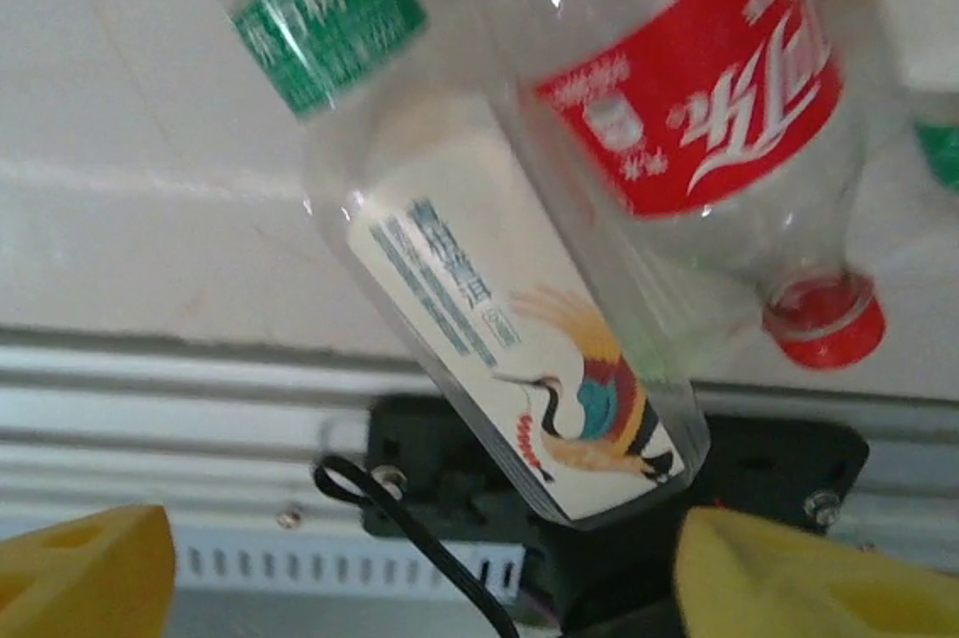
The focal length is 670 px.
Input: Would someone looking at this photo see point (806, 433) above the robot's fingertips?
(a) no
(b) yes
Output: (b)
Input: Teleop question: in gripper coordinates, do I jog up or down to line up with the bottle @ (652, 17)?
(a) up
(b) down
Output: (a)
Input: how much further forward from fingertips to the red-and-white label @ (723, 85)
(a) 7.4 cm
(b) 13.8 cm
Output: (a)
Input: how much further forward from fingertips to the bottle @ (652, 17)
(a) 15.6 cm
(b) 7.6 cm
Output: (b)
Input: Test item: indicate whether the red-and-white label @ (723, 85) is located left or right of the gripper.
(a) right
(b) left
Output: (a)
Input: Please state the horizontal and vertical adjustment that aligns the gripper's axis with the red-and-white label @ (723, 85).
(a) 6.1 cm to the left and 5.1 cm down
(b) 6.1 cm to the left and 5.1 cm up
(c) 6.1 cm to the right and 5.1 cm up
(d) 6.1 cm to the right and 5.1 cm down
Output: (c)
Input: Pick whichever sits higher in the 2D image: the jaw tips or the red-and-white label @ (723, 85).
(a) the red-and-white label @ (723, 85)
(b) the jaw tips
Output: (a)
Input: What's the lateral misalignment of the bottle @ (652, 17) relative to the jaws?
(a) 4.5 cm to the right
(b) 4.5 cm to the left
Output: (a)
